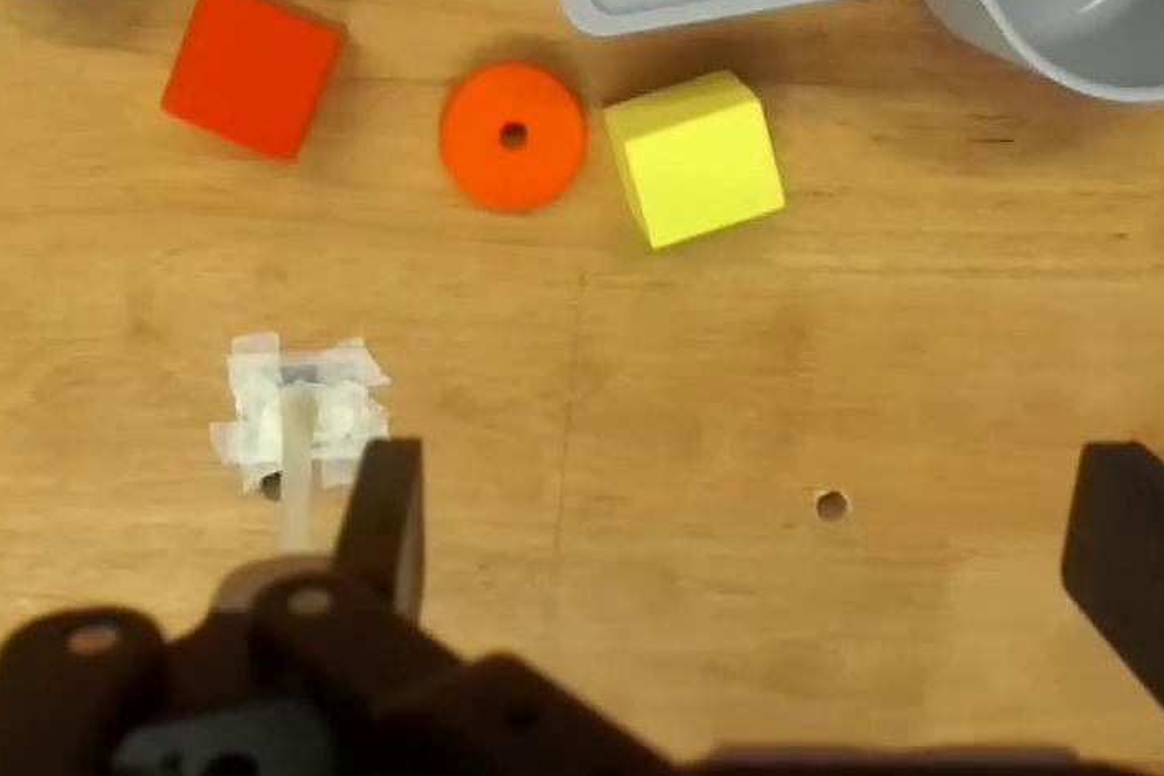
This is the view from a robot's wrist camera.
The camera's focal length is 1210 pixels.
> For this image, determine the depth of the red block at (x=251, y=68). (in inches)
approx. 10.8 inches
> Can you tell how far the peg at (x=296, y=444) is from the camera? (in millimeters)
approx. 329 millimeters
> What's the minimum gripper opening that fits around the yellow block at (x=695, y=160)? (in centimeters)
approx. 3.7 centimeters
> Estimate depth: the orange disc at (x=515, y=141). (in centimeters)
approx. 30.9 centimeters
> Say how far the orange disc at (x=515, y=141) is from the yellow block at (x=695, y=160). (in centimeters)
approx. 4.8 centimeters
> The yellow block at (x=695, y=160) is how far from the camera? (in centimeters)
approx. 28.9 centimeters
